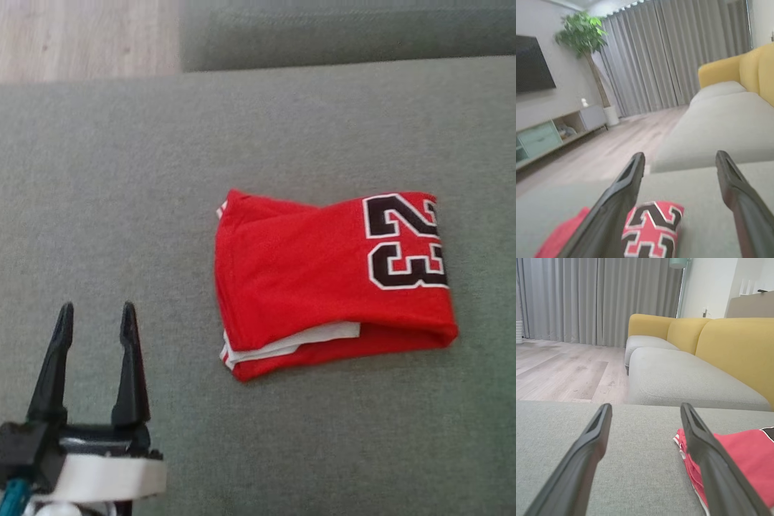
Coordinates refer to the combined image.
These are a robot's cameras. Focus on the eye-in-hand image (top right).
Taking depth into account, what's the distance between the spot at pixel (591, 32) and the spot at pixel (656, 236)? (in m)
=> About 3.553 m
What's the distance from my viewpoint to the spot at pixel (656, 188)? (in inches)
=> About 14.8 in
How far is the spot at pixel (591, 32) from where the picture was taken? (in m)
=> About 3.193 m
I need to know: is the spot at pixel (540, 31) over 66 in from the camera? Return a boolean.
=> True
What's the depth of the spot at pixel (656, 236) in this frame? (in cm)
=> About 19.9 cm
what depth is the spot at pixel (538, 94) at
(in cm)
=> About 268.5 cm
